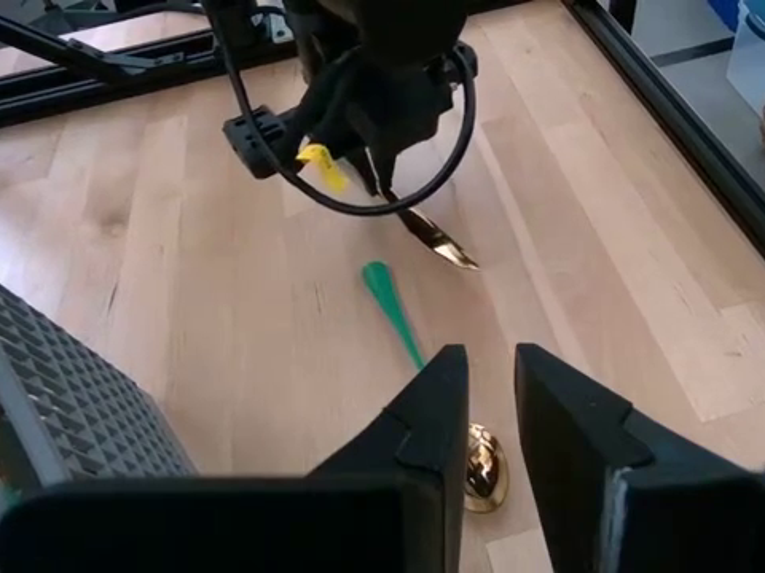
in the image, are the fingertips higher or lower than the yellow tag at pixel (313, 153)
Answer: Lower.
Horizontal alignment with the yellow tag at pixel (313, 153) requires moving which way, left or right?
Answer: Left.
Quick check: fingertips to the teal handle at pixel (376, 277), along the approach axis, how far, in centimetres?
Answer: 27.2 cm.
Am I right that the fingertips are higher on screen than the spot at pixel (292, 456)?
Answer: Yes.
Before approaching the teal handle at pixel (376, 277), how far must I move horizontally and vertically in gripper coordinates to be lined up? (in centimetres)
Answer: 5.9 cm to the left and 7.7 cm down.
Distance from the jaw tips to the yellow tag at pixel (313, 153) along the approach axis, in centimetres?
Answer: 23.2 cm.
